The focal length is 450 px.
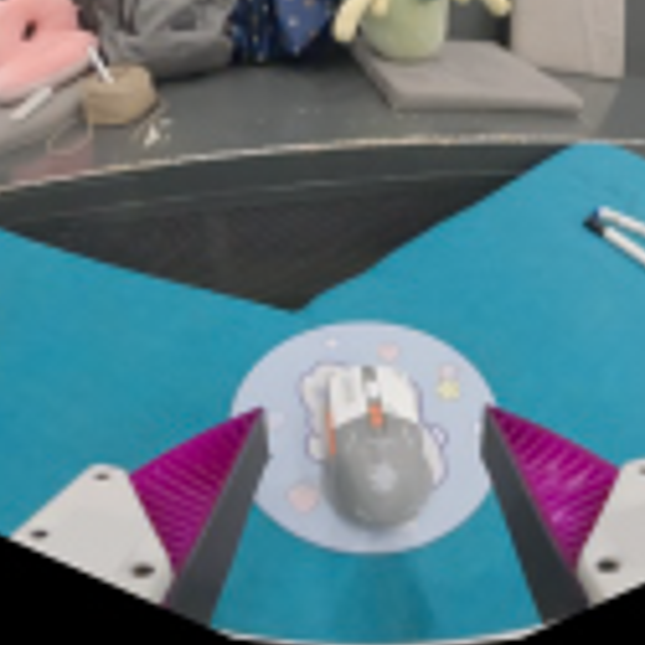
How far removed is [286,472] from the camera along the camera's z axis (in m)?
0.300

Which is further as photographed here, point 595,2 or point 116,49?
point 595,2

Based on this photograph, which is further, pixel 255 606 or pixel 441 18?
pixel 441 18

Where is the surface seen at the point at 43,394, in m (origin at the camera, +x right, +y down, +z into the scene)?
(-0.243, 0.073, 0.332)

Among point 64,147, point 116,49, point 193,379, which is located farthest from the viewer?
point 116,49

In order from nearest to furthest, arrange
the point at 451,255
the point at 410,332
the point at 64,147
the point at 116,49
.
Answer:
the point at 410,332 < the point at 451,255 < the point at 64,147 < the point at 116,49

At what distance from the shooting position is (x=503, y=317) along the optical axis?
0.402m

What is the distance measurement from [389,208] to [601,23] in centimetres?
106.1

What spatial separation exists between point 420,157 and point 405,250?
28.3 cm

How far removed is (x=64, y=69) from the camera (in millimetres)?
734

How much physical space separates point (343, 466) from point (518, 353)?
0.201m

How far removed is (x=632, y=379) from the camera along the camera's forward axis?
13.45 inches

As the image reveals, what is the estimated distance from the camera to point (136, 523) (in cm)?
9.1

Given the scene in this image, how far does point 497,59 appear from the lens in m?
0.940

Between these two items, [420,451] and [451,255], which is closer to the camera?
[420,451]

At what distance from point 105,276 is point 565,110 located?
918 mm

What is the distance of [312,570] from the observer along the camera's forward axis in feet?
0.838

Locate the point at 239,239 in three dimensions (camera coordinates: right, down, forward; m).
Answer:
(-0.137, -0.132, 0.725)

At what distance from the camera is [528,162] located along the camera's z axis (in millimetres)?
718

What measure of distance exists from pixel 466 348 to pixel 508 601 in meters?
0.220

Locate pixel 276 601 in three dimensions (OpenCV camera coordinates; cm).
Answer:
(-3.4, 17.6, 24.0)

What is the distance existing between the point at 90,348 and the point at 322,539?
10.11 inches

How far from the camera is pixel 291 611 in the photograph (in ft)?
0.772
